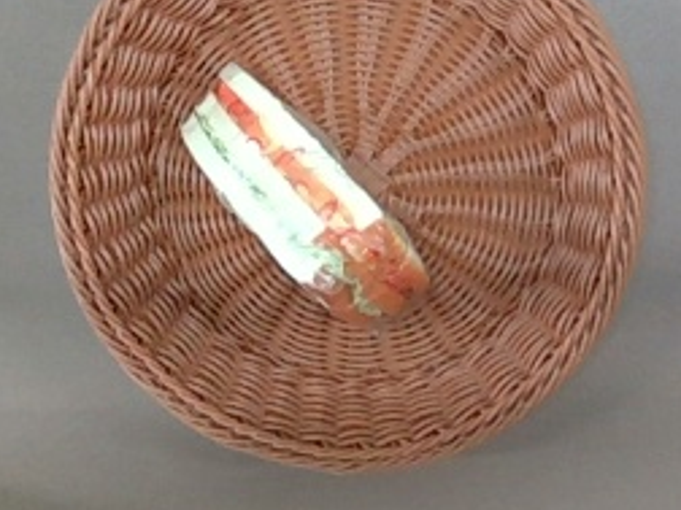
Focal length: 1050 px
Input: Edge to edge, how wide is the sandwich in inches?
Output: 1.9 in
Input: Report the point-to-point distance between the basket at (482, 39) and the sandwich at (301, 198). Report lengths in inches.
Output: 5.7 in
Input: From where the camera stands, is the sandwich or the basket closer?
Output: The sandwich
